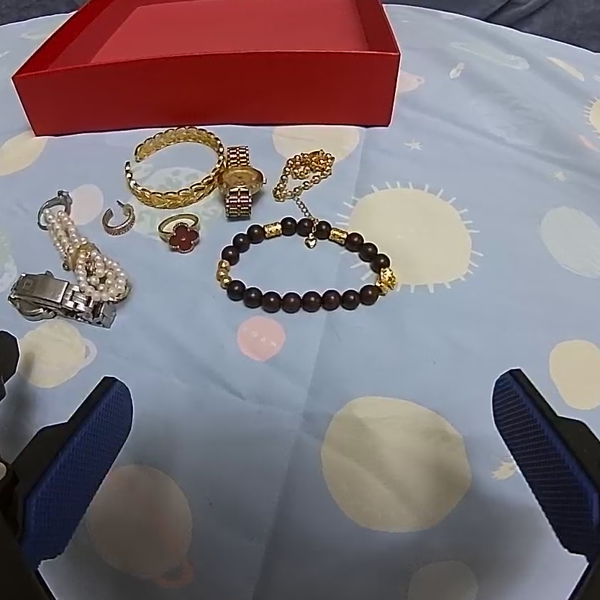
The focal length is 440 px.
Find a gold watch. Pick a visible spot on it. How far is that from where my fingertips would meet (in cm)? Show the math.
Where the fingertips would meet: pixel (312, 368), depth ≈ 12.9 cm
Gold watch: pixel (242, 180), depth ≈ 21.1 cm
Forward = object depth − fingertip depth = 21.1 − 12.9 = 8.2 cm
Right of the fingertips ≈ -3.3 cm
Down from the fingertips ≈ -6.9 cm
Distance = √(forward² + right² + down²) = √(8.2² + (-3.3)² + (-6.9)²) = 11.2 cm
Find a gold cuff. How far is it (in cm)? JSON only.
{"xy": [185, 196], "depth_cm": 21.5}
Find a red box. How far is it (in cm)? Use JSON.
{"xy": [237, 37], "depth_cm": 34.2}
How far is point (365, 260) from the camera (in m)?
0.20
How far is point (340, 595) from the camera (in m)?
0.11
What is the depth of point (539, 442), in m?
0.08
